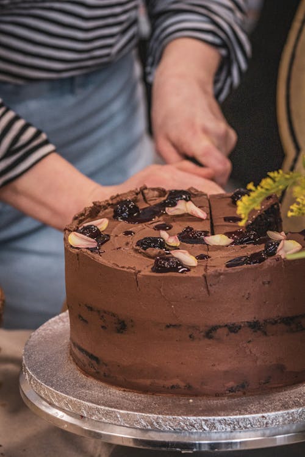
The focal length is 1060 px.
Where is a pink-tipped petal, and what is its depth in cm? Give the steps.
Location: (81, 240)
Edges: (68, 237), (97, 244)
Size in pixels = sqrt((97 - 68)**2 + (244 - 237)**2) = 30 px
True size ~ 2.5 cm
Depth = focal length * true size / size in pixels = 1060 * 2.5 / 30 = 88.3 cm
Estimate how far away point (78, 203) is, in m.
1.091
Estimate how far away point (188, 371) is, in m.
0.852
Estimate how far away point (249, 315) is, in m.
0.837
